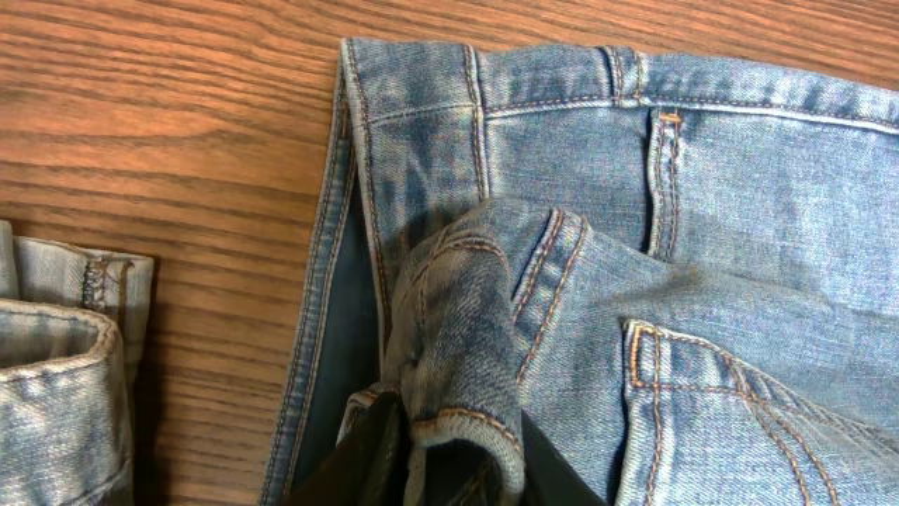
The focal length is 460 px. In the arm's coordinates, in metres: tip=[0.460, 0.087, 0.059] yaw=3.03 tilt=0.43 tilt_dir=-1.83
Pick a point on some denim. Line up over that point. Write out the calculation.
Denim: at (663, 308)
Where the gripper would land: (446, 415)
Offset right in the image ~ 0.073 m
Offset up in the image ~ 0.015 m
Image right, in the arm's axes = (cos(yaw), sin(yaw)) = (cos(3.03), sin(3.03)) = (-0.994, 0.111)
Image up, in the arm's axes = (-sin(yaw), cos(yaw)) = (-0.111, -0.994)
Move = offset right * image right + offset up * image up = 0.073 * (-0.994, 0.111) + 0.015 * (-0.111, -0.994) = (-0.074, -0.007) m
New position = tip + move = (0.460, 0.087) + (-0.074, -0.007) = (0.386, 0.080) m
Length of the move = sqrt((-0.074)**2 + (-0.007)**2) = 0.074 m
Lined up to begin with (within 0.02 m)? 0.074 >= 0.02, so no
